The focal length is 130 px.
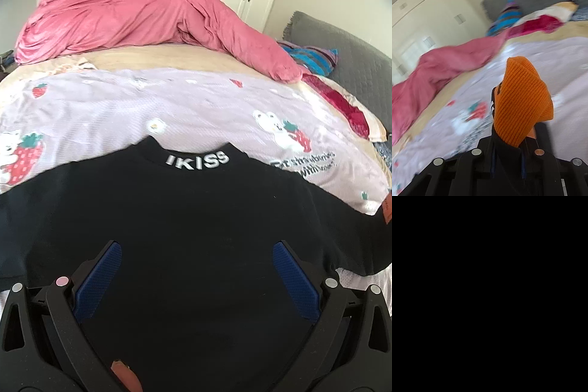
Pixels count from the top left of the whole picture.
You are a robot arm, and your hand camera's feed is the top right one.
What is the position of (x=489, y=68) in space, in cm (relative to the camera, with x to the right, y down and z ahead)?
(-0.7, -15.2, 64.1)

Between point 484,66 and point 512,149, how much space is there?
0.669 m

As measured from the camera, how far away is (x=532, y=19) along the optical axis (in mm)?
773

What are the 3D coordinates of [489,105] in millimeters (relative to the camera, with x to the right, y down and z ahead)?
(-2, 25, 392)

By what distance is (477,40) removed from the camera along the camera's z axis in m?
1.018

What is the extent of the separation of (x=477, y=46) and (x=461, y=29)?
71.65 inches

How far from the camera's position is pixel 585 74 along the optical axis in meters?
0.205

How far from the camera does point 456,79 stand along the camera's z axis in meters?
1.042

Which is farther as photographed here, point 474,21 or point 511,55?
point 474,21

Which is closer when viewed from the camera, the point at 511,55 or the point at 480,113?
the point at 480,113

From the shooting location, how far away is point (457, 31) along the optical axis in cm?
232.4

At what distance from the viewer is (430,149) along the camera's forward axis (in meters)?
0.417

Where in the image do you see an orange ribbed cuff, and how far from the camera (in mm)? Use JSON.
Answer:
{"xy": [522, 97], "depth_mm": 82}

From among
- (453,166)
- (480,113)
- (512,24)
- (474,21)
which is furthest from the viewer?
(474,21)

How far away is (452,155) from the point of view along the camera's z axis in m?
0.318

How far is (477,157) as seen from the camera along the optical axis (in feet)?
0.239

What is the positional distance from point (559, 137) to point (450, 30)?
272.7 centimetres

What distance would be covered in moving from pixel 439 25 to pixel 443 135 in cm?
251.9
